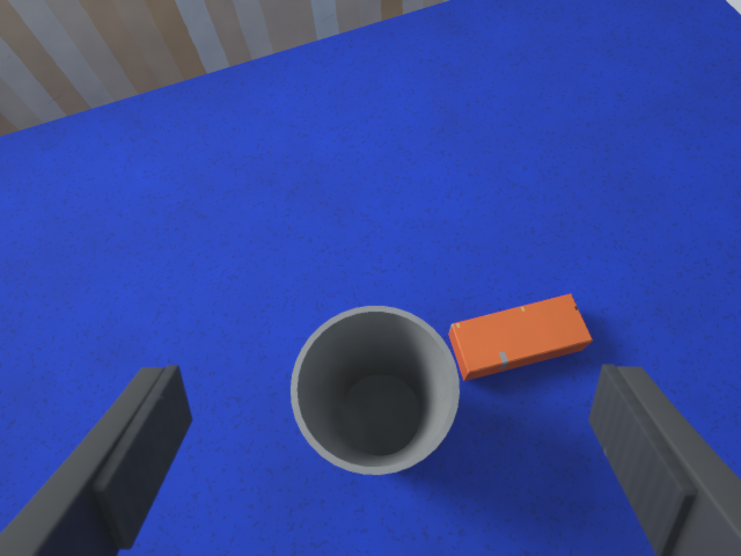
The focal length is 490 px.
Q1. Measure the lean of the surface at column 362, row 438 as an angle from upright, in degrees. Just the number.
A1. 90

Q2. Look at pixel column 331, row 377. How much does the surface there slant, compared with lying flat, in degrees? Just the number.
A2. 82

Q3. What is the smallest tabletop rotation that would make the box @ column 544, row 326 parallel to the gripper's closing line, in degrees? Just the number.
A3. 14

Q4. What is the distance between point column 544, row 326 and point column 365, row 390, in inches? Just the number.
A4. 4.4

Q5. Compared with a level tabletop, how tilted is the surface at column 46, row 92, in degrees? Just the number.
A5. 90

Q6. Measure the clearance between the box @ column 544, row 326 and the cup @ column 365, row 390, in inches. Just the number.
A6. 1.0

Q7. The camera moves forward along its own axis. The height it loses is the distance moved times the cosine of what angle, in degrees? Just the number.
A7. 25

